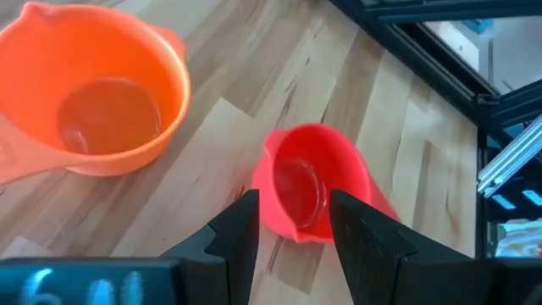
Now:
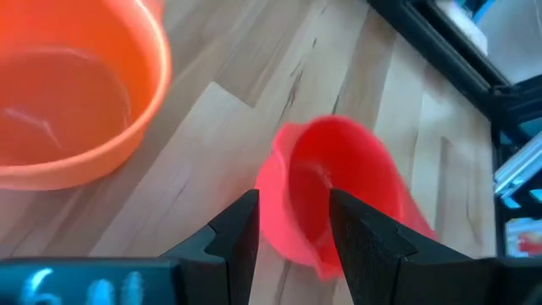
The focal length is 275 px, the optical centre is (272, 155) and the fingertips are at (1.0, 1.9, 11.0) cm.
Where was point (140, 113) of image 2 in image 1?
[168, 125]
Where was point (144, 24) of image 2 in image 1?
[171, 60]
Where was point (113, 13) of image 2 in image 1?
[151, 53]
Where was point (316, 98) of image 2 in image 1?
[307, 109]
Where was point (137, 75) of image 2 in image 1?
[166, 96]
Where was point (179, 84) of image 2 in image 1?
[196, 100]
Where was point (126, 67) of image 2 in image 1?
[157, 89]
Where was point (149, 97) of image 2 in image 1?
[175, 113]
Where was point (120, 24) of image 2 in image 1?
[155, 61]
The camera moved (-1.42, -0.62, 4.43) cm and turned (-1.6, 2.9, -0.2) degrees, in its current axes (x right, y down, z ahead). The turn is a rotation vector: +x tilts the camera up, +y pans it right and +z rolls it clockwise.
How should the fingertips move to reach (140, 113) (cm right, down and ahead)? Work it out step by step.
Same point in image 1: (168, 125)
Lens distortion: small, but the point shifts too little to triangulate reliably
Depth by eye ~ 13.2 cm
Right of the camera = (x - centre x) * depth / focal length = (140 - 272) * 13.2 / 275 = -6.3 cm
Down from the camera = (y - centre y) * depth / focal length = (113 - 155) * 13.2 / 275 = -2.0 cm
Offset = (right, down, depth) - fingertips = (-6.3, -2.0, 13.2) - (1.0, 1.9, 11.0) = (-7.3, -3.9, 2.2) cm
Between the fingers? no
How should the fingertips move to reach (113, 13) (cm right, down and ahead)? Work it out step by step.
Same point in image 1: (151, 53)
Lens distortion: small
Without the rotation = (151, 53) rotated by (1.6, -2.9, 0.2) degrees = (133, 41)
Parallax in y = 41 - 13 = 28 px
Pixels from centre = 41 - 155 = -114 px
Depth = (focal length * move down - pixels from centre * move ahead) / parallax = (275 * (-0.62) - (-114) * 4.43) / 28 = (-170.5 - (-505.02)) / 28 = 334.52 / 28 = 11.9 cm
Right of the camera = (x - centre x) * depth / focal length = (113 - 272) * 11.9 / 275 = -6.9 cm
Down from the camera = (y - centre y) * depth / focal length = (13 - 155) * 11.9 / 275 = -6.1 cm
Offset = (right, down, depth) - fingertips = (-6.9, -6.1, 11.9) - (1.0, 1.9, 11.0) = (-7.9, -8.0, 0.9) cm
Between the fingers? no
